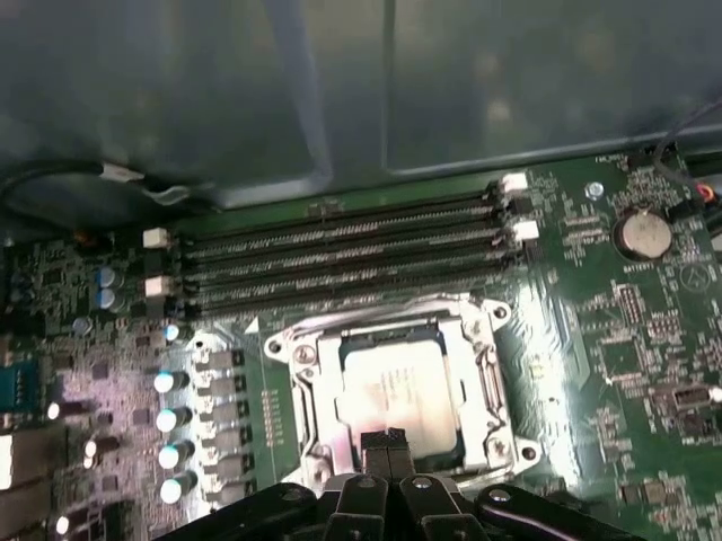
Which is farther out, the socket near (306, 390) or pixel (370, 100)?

The socket near (306, 390).

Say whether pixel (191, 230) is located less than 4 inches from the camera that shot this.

Nope

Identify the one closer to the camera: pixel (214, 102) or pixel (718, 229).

The nearer one is pixel (214, 102).

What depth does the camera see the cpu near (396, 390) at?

Somewhere near 6.8 inches.

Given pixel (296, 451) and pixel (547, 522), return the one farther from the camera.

The farther one is pixel (296, 451).

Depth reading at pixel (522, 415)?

7.0 inches, roughly.

